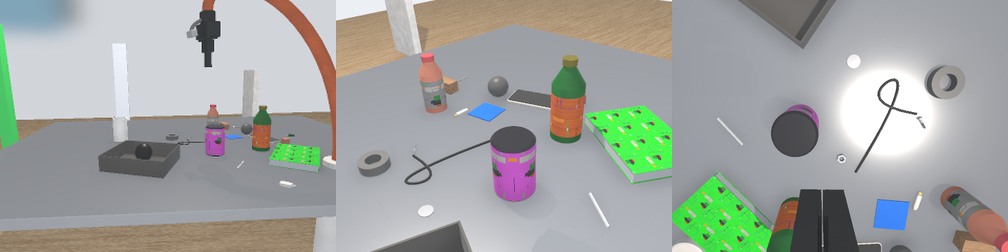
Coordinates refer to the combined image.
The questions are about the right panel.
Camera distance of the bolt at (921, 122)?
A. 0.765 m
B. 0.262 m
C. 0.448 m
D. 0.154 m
C. 0.448 m

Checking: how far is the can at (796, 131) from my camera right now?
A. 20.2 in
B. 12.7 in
B. 12.7 in

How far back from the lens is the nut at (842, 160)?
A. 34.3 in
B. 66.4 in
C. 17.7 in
C. 17.7 in

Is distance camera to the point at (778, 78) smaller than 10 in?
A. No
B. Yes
A. No

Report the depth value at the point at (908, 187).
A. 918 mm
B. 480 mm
B. 480 mm

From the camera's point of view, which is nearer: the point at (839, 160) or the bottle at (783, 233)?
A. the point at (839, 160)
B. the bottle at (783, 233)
B. the bottle at (783, 233)

